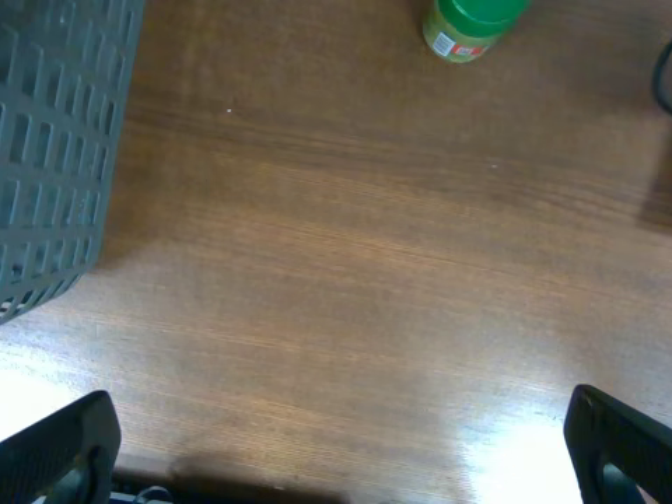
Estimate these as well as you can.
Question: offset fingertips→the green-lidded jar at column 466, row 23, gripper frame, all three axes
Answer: right 3.6 inches, up 3.1 inches, forward 12.4 inches

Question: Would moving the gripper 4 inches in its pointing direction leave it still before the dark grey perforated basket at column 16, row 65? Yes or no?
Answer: yes

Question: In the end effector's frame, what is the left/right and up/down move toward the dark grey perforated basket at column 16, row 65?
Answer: left 6.6 inches, up 2.3 inches

